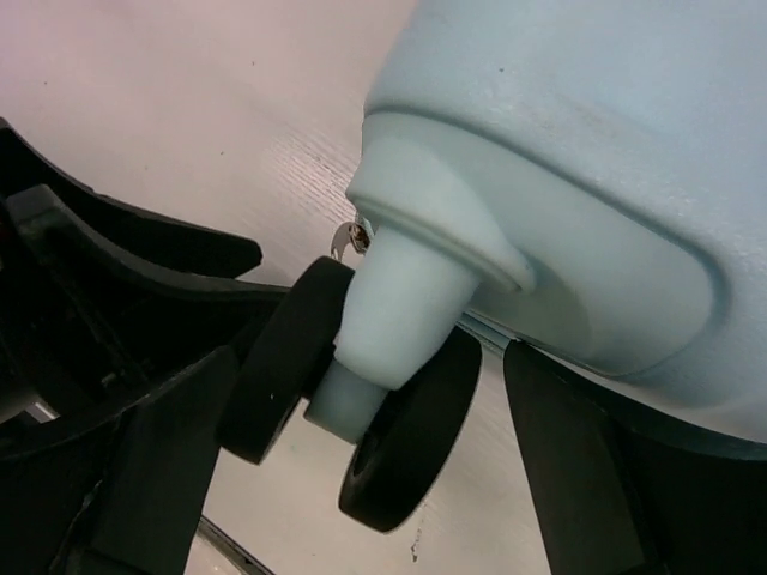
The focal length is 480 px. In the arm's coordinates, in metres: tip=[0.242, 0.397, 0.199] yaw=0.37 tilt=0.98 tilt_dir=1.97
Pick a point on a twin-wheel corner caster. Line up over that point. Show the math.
Twin-wheel corner caster: at (400, 455)
Where the gripper would land: (369, 352)
Offset right in the picture ≈ 0.010 m
Offset up in the picture ≈ -0.022 m
Picture right, in the arm's axes = (cos(yaw), sin(yaw)) = (cos(0.37), sin(0.37)) = (0.932, 0.362)
Picture up, in the arm's axes = (-sin(yaw), cos(yaw)) = (-0.362, 0.932)
Move = offset right * picture right + offset up * picture up = 0.010 * (0.932, 0.362) + (-0.022) * (-0.362, 0.932) = (0.017, -0.017) m
Target = tip + move = (0.242, 0.397) + (0.017, -0.017) = (0.259, 0.380) m
Distance to move = sqrt(0.017^2 + (-0.017)^2) = 0.024 m
Already lined up (within 0.02 m)? 0.024 >= 0.02, so no
